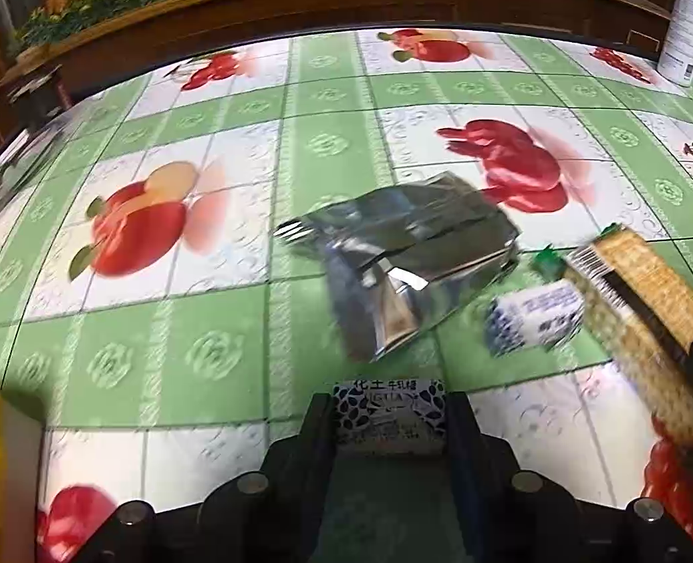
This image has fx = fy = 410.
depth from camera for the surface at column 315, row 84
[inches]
Estimated at 11.0 in.

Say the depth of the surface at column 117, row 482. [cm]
It's about 11.6 cm away.

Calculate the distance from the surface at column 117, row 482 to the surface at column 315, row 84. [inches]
Somewhere around 10.9 in.

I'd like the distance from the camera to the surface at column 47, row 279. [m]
It's 0.182 m away.

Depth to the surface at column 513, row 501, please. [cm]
I'd estimate 6.7 cm.

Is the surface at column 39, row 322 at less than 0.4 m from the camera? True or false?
true

